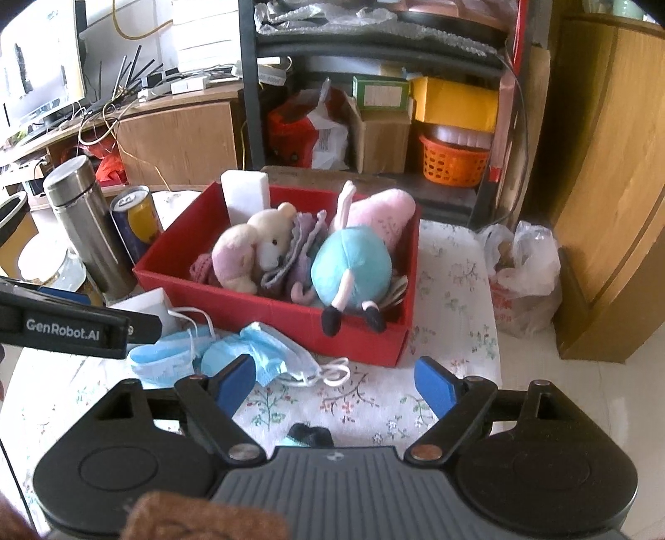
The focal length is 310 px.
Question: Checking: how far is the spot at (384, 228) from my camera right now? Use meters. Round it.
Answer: 0.31m

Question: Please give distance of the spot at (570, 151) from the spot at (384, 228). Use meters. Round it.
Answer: 0.70m

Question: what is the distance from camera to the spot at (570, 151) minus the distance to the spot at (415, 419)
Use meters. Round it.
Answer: 0.32m

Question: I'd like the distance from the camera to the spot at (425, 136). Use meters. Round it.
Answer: 0.73m

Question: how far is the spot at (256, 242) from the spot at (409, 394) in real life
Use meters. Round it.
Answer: 0.21m

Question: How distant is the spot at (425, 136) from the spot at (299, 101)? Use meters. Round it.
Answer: 0.35m

